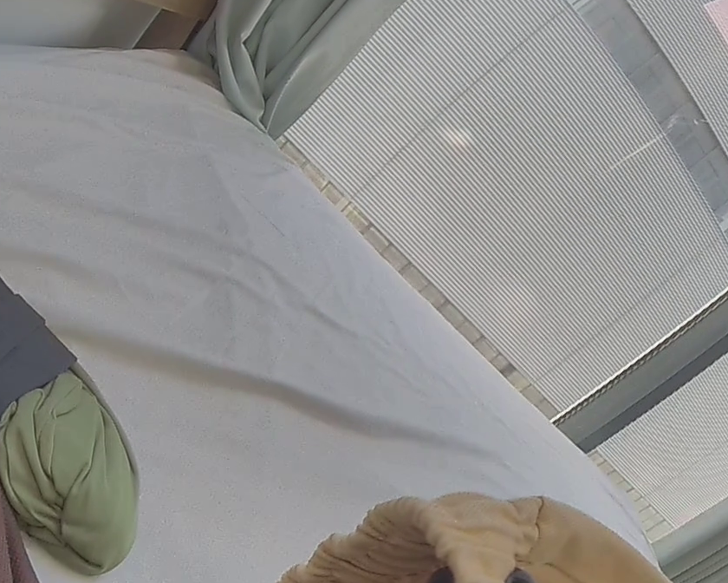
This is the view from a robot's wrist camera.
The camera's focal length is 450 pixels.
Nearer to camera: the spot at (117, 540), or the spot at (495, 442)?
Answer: spot at (117, 540)
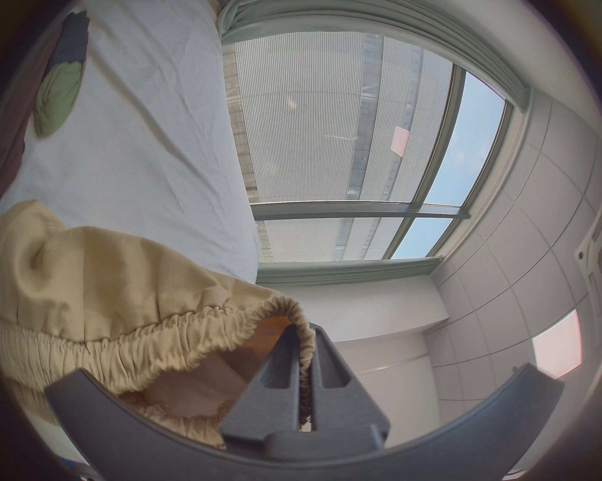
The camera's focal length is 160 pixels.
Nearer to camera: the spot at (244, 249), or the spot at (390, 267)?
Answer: spot at (244, 249)
